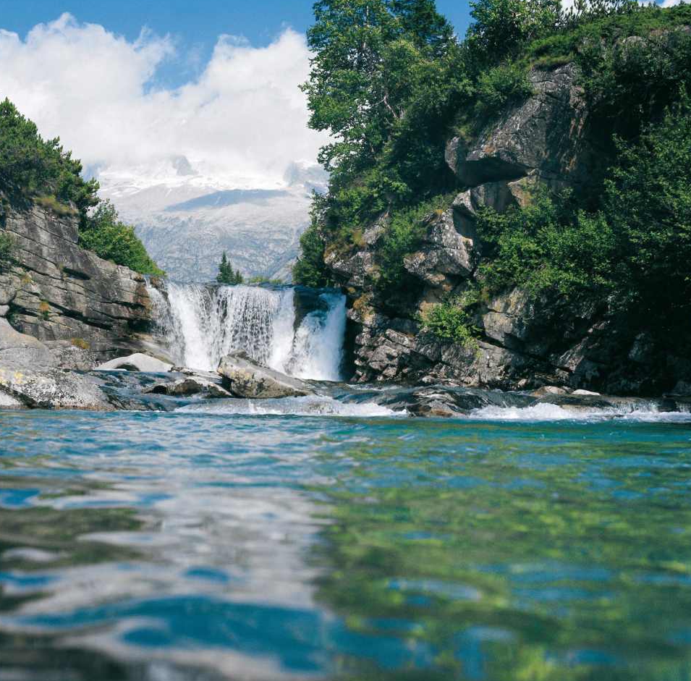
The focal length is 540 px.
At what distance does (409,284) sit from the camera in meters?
27.7

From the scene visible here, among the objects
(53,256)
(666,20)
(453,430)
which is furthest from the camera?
(53,256)

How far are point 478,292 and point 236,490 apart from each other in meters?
22.1

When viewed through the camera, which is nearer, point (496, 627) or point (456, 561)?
point (496, 627)

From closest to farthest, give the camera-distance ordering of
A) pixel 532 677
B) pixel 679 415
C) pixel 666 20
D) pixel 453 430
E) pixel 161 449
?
pixel 532 677 → pixel 161 449 → pixel 453 430 → pixel 679 415 → pixel 666 20

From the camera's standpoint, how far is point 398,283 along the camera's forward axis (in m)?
27.6

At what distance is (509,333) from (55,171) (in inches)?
1106

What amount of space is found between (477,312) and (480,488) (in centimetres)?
2101

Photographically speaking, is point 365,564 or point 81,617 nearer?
point 81,617

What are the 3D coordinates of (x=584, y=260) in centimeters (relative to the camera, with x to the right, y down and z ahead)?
(910, -303, 2042)

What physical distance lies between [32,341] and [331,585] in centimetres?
2689

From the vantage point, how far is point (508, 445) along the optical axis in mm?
6695

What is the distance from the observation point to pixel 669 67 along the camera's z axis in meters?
20.4

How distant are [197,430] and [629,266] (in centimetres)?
1521

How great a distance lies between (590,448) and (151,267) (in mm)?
59315

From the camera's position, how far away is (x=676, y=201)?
620 inches

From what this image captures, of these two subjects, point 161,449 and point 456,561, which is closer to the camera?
point 456,561

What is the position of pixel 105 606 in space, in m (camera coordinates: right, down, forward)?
(-0.72, 0.79, 1.61)

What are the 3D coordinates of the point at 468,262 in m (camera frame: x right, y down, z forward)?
(5.70, -3.62, 24.89)

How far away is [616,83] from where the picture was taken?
2163 centimetres

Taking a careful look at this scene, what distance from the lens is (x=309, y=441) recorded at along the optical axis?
6802 millimetres

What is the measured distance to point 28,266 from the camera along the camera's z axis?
28.4 meters

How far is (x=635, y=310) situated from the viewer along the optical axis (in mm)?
18079
